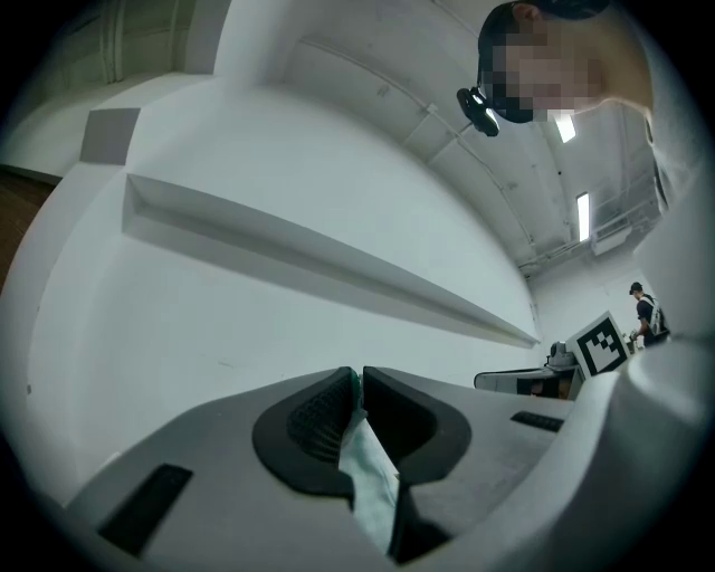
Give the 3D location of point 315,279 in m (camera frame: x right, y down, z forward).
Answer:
(-0.158, -0.017, 0.648)

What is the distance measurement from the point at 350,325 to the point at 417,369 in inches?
16.10

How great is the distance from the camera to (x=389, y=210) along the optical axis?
790mm

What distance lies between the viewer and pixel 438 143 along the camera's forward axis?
1395 millimetres

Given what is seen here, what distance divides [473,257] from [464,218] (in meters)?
0.57

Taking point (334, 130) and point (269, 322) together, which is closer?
point (269, 322)

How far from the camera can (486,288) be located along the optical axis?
1.15 metres

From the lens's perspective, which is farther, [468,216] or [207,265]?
[468,216]

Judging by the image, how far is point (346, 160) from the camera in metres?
0.79

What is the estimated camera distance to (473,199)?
76.18 inches

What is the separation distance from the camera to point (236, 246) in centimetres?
53.1

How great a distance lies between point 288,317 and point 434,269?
2.289 ft

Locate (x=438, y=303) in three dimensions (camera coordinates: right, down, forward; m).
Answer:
(0.504, 0.118, 0.970)

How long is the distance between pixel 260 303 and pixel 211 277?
0.19 meters

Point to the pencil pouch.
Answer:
[369, 475]

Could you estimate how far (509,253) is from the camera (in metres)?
2.66

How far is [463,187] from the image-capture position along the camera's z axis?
5.953 ft

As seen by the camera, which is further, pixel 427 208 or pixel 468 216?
pixel 468 216
